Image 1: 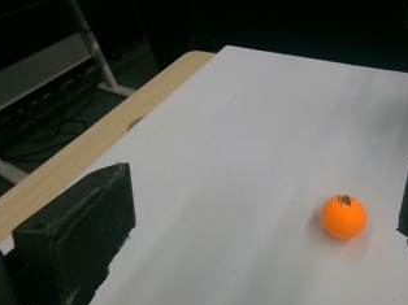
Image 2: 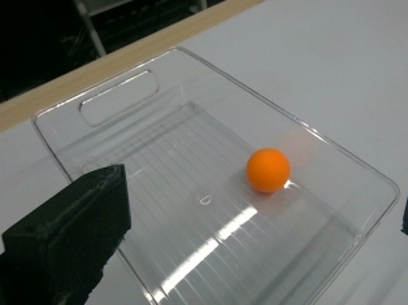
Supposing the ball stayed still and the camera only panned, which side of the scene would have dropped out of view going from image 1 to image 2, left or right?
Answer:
left
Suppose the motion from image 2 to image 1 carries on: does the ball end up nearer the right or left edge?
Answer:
right
